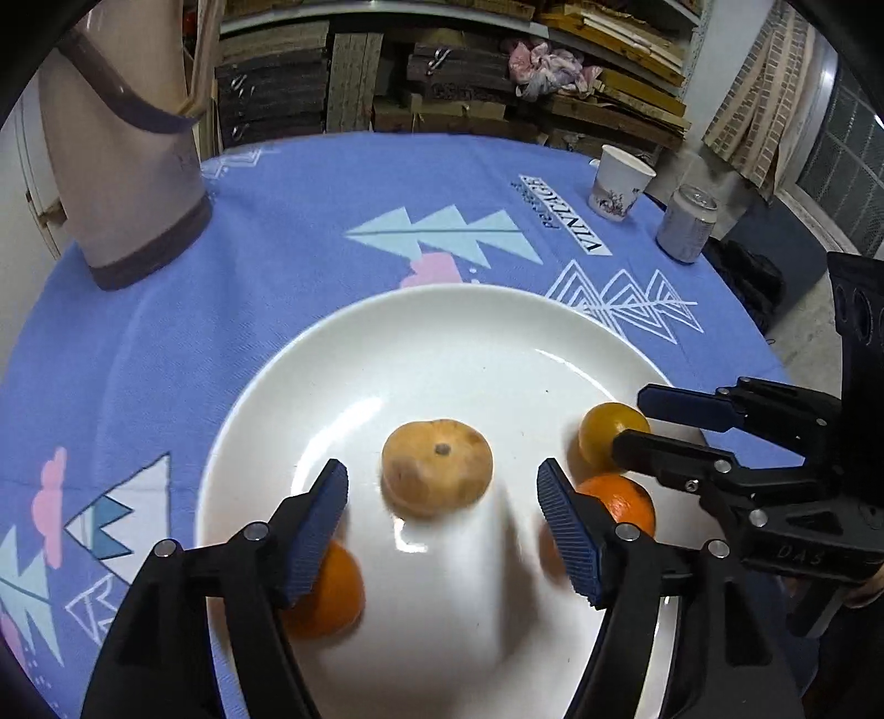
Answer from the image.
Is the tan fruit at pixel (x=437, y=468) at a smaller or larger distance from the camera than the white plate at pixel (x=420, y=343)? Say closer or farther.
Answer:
Closer.
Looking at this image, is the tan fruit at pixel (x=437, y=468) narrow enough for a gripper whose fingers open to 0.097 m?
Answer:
Yes.
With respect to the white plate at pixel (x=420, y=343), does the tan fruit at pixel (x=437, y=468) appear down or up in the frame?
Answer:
Down.
